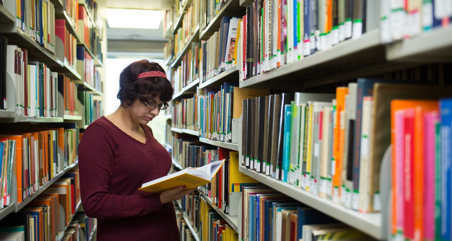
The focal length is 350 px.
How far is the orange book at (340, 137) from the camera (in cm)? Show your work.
Opposite edges: (342, 86), (334, 201)
True span ~ 26.4 cm
Apparent span = sqrt((342 - 334)**2 + (201 - 86)**2) = 115 px
Distance from the camera = focal length * true span / apparent span = 350 * 26.4 / 115 = 80.3 cm
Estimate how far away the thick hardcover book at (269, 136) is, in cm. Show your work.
Opposite edges: (271, 95), (266, 174)
True span ~ 27.7 cm
Apparent span = sqrt((271 - 266)**2 + (174 - 95)**2) = 79 px
Distance from the camera = focal length * true span / apparent span = 350 * 27.7 / 79 = 122.7 cm
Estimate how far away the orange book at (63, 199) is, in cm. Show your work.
Opposite edges: (64, 178), (64, 226)
True span ~ 36.6 cm
Apparent span = 226 - 178 = 48 px
Distance from the camera = focal length * true span / apparent span = 350 * 36.6 / 48 = 266.9 cm
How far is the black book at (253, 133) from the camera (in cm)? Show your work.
Opposite edges: (254, 98), (252, 169)
True span ~ 27.9 cm
Apparent span = sqrt((254 - 252)**2 + (169 - 98)**2) = 71 px
Distance from the camera = focal length * true span / apparent span = 350 * 27.9 / 71 = 137.5 cm
